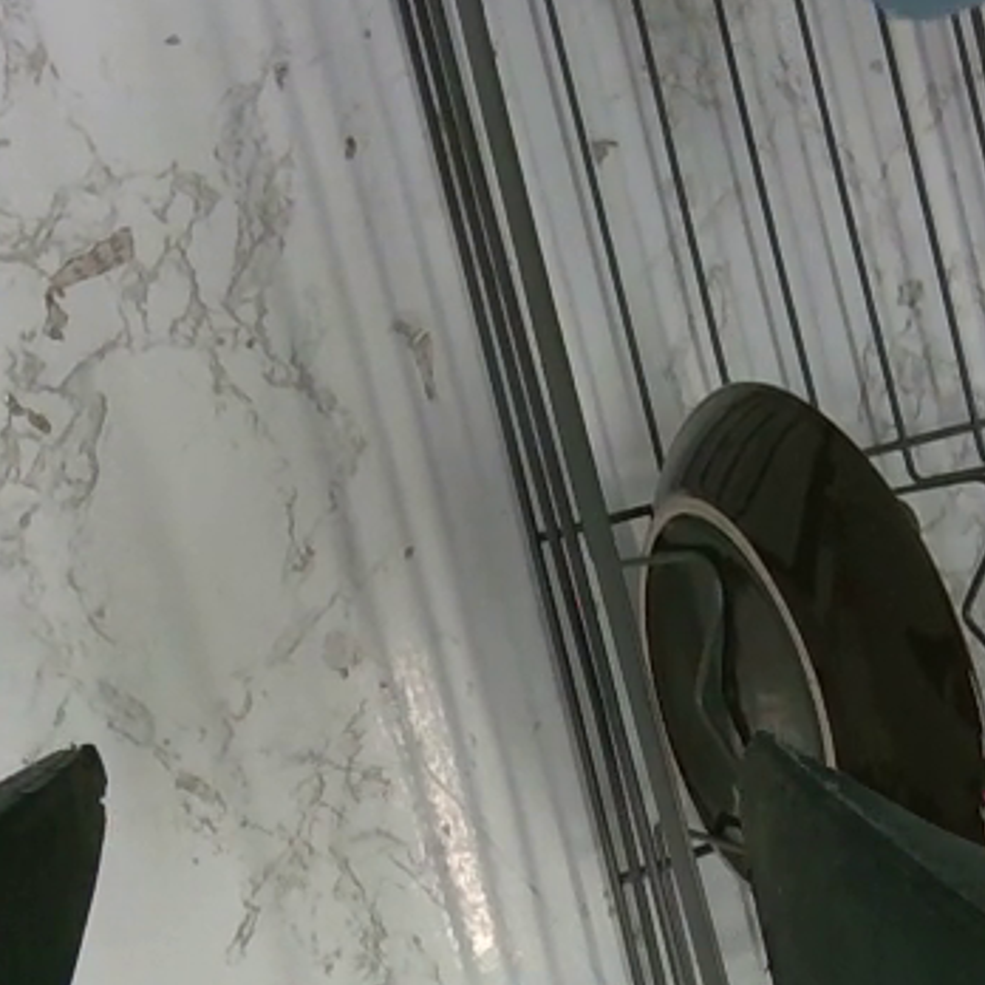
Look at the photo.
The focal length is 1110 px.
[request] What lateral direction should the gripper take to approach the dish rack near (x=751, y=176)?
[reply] Right
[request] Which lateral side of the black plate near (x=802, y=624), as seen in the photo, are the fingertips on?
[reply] Left
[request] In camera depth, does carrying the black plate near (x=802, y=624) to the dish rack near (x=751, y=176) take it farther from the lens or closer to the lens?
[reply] Farther
